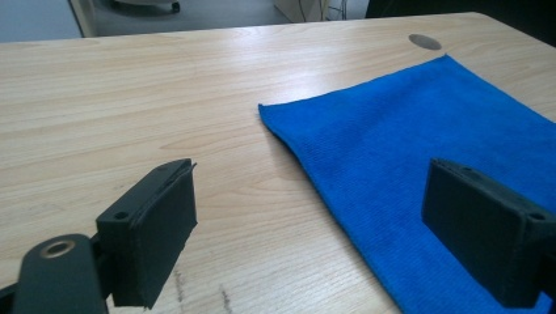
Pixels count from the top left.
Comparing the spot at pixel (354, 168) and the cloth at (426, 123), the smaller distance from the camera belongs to the spot at pixel (354, 168).
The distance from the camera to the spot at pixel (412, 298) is 15.7 cm.
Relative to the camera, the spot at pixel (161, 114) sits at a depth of 23.2 cm.
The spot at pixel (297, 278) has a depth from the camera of 15.8 cm.
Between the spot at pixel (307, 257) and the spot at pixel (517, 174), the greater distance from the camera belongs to the spot at pixel (517, 174).
